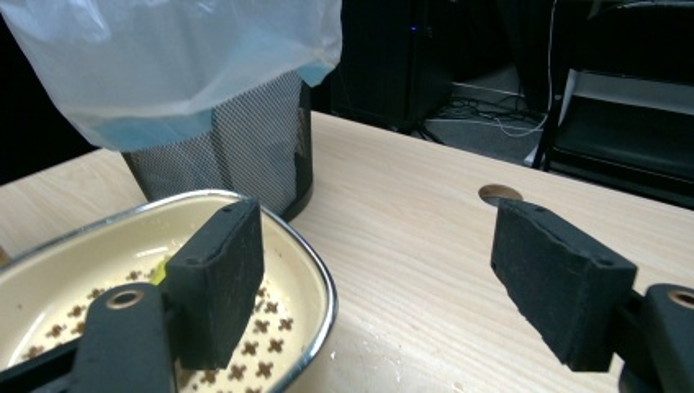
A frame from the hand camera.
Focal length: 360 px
farther from viewpoint the bin at pixel (x=221, y=140) vs point (x=177, y=308) = The bin at pixel (x=221, y=140)
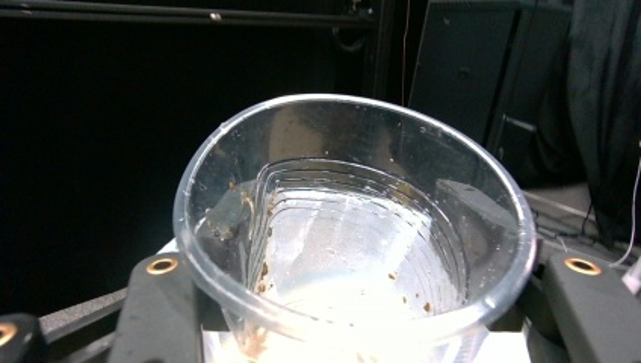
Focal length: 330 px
farther from viewpoint point (x=610, y=64) vs point (x=419, y=27) = Point (x=610, y=64)
